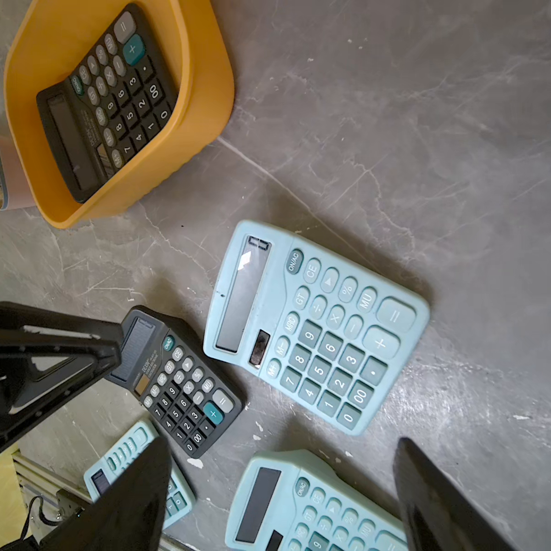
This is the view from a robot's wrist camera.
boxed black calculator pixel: <109, 100>
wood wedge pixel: no wood wedge in view
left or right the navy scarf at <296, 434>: not in frame
